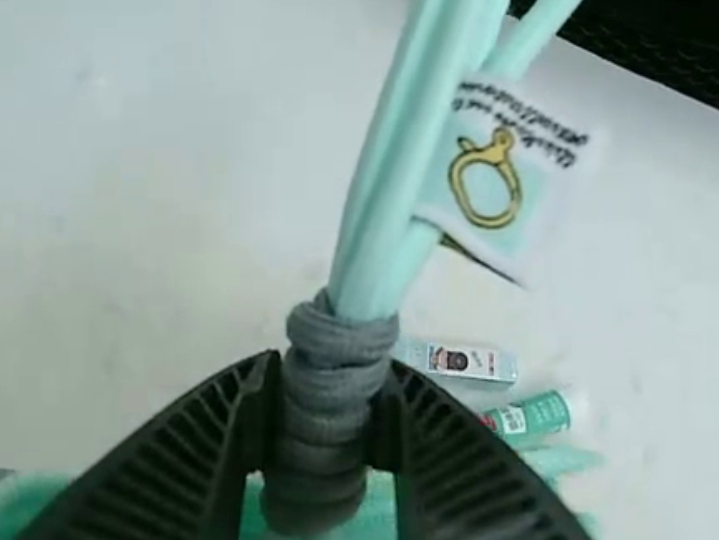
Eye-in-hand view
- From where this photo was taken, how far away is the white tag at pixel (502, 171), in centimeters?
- 11.3 cm
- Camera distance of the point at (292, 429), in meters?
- 0.127 m
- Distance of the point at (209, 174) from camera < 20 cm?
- no
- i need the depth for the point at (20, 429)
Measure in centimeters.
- 36.2 cm
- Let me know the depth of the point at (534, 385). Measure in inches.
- 15.7 in
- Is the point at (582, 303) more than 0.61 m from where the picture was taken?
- no
